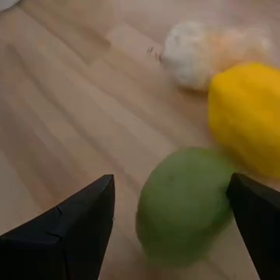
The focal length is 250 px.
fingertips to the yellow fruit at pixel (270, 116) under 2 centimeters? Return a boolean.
False
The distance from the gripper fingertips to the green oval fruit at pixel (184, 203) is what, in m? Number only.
0.009
